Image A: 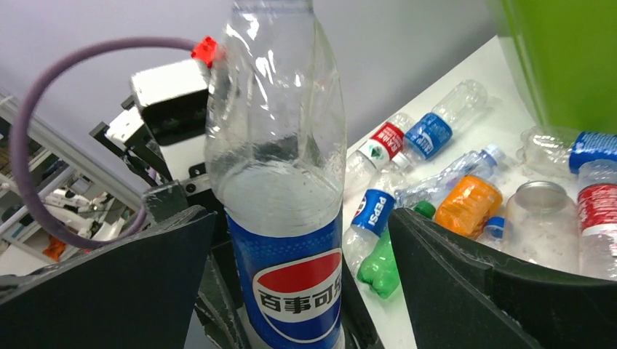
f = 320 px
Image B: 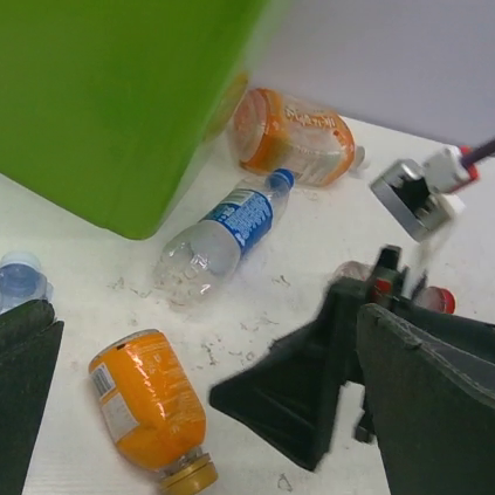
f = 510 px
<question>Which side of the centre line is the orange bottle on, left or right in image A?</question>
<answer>right</answer>
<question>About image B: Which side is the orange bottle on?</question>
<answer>left</answer>
